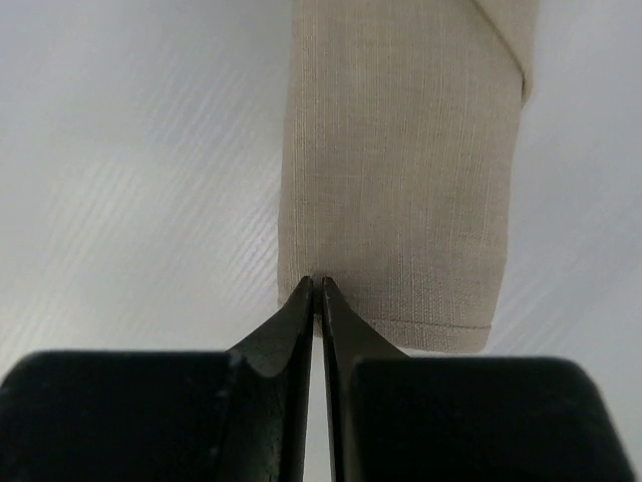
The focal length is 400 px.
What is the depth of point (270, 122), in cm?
15.8
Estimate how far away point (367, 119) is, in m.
0.137
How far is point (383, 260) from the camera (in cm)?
14.6
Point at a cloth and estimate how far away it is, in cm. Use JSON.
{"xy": [408, 90], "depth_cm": 13.6}
